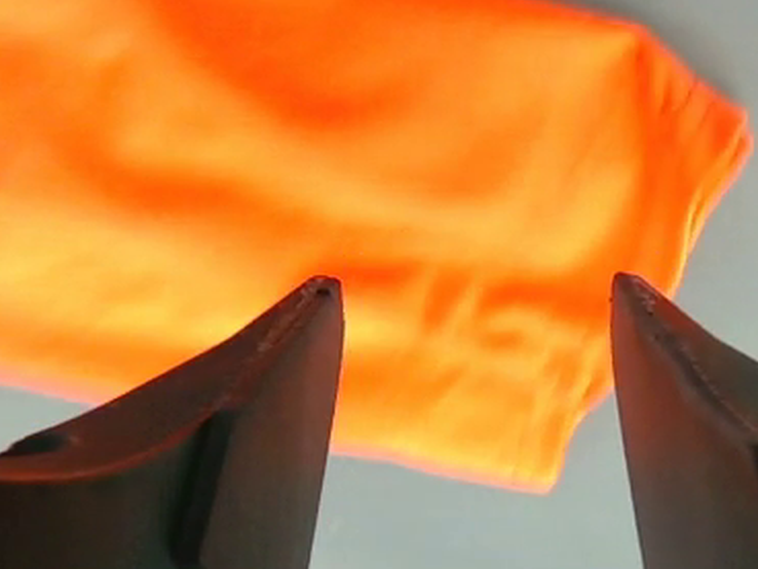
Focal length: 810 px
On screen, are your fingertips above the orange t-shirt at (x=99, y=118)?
No.
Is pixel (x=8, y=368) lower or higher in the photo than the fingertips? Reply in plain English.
Pixel (x=8, y=368) is lower in the photo.
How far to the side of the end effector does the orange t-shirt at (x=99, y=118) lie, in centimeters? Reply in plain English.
The left/right displacement of the orange t-shirt at (x=99, y=118) relative to the tool tip is 11.0 cm to the left.
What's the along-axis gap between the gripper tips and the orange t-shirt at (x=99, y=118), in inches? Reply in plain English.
The orange t-shirt at (x=99, y=118) lies ahead of the gripper tips, along the gripper axis, by 3.3 in.
